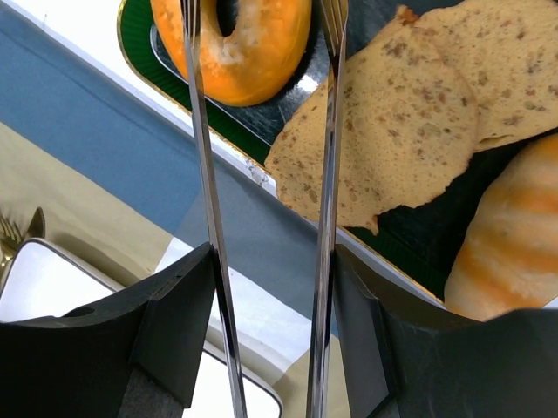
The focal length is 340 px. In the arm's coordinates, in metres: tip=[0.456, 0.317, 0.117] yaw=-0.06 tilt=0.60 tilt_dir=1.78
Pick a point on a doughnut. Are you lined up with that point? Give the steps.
Doughnut: pixel (248, 64)
Spot straight below the gripper: (295, 210)
Gap right in the image ≈ -0.025 m
Gap up in the image ≈ 0.081 m
Image right, in the arm's axes = (cos(yaw), sin(yaw)) = (cos(-0.06), sin(-0.06)) = (0.998, -0.060)
Image up, in the arm's axes = (-sin(yaw), cos(yaw)) = (0.060, 0.998)
Move = gap right · image right + gap up · image up = -0.025 · (0.998, -0.060) + 0.081 · (0.060, 0.998) = (-0.020, 0.082) m
Goal = tip + move = (0.456, 0.317) + (-0.020, 0.082) = (0.436, 0.399) m
Length of the move = √((-0.020)² + 0.082²) = 0.084 m
Lined up (within 0.02 m)? 0.084 ≥ 0.02, so no
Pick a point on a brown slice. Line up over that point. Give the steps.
Brown slice: pixel (410, 130)
Spot straight below the gripper: (295, 210)
Gap right in the image ≈ 0.058 m
Gap up in the image ≈ 0.049 m
Image right, in the arm's axes = (cos(yaw), sin(yaw)) = (cos(-0.06), sin(-0.06)) = (0.998, -0.060)
Image up, in the arm's axes = (-sin(yaw), cos(yaw)) = (0.060, 0.998)
Move = gap right · image right + gap up · image up = 0.058 · (0.998, -0.060) + 0.049 · (0.060, 0.998) = (0.061, 0.045) m
Goal = tip + move = (0.456, 0.317) + (0.061, 0.045) = (0.517, 0.362) m
Length of the move = √(0.061² + 0.045²) = 0.076 m
Lined up to begin with (within 0.02 m)? 0.076 ≥ 0.02, so no
